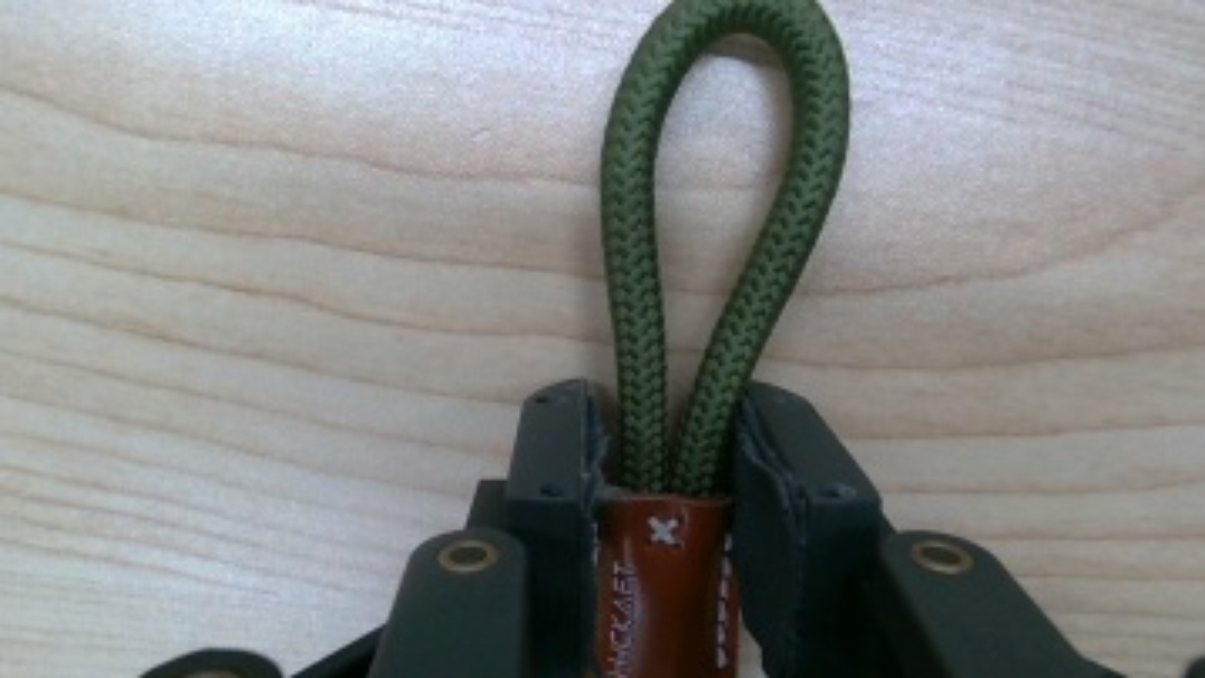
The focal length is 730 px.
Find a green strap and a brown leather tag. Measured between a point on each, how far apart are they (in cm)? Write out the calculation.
Green strap: pixel (726, 374), depth ~ 8.4 cm
Brown leather tag: pixel (666, 632), depth ~ 8.7 cm
Gap across the image ~ 3.1 cm
Depth gap = 8.7 - 8.4 = 0.3 cm
Total distance = sqrt(gap across the image**2 + depth gap**2) = sqrt(3.1**2 + 0.3**2) = 3.1 cm
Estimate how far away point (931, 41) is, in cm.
9.5
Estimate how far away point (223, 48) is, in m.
0.097
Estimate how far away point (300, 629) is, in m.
0.118
